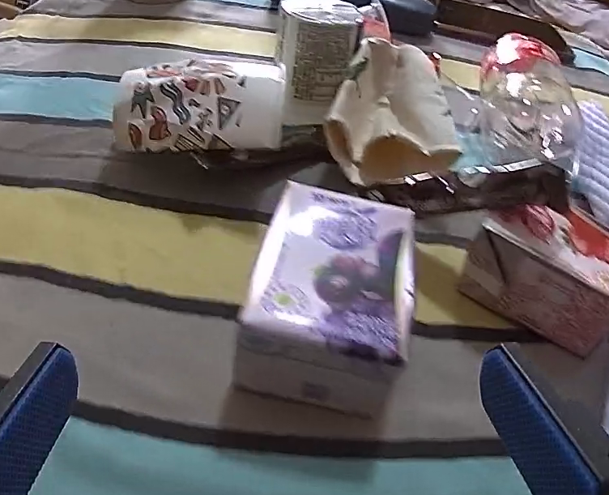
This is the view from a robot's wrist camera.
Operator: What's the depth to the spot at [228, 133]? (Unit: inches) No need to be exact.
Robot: Somewhere near 8 in.
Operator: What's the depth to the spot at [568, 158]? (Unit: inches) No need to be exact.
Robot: Somewhere near 9 in.
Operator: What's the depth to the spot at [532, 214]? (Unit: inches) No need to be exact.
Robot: Somewhere near 8 in.
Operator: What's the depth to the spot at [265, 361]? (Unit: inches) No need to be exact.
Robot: Somewhere near 6 in.
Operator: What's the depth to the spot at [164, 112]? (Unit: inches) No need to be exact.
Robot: Somewhere near 8 in.
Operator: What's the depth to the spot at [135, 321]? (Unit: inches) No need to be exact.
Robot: Somewhere near 7 in.
